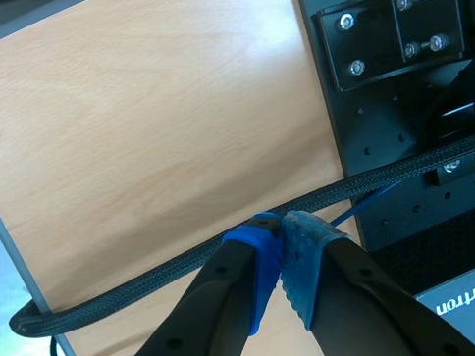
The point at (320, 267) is 180 millimetres above the table.
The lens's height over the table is 271 millimetres.
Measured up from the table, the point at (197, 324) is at 203 millimetres.
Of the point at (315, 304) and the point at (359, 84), the point at (359, 84) is lower.
